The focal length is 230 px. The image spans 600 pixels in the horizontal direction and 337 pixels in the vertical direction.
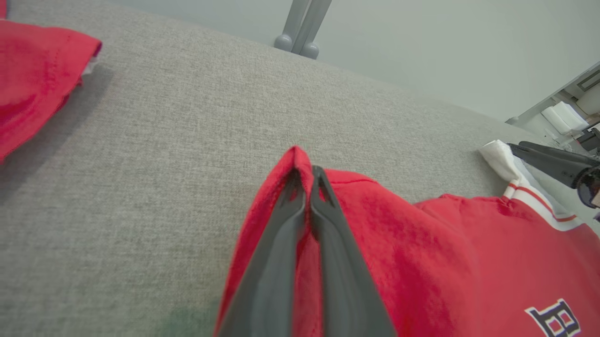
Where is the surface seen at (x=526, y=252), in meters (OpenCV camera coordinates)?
(0.186, 0.074, 0.178)

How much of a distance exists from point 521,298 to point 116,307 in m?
0.23

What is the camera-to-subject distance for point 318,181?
0.315 feet

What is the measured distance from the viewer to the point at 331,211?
0.260 feet

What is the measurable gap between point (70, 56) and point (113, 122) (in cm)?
3.5

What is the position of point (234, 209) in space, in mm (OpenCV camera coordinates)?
(-33, 25, 116)

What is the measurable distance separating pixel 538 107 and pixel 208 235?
1.25 meters

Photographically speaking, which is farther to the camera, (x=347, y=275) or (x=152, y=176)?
(x=152, y=176)

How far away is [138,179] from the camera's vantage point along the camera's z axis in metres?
0.11

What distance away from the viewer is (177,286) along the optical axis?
0.09 m

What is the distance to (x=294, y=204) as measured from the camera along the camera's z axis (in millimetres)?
82

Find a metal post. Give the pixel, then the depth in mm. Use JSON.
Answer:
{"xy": [295, 27], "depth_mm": 504}

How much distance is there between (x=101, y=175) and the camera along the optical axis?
4.00 inches

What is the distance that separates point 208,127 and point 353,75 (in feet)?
0.59

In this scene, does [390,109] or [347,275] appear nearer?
[347,275]

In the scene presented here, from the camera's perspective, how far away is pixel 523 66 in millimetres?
673

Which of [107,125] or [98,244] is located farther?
[107,125]

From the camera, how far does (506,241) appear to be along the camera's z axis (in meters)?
0.18
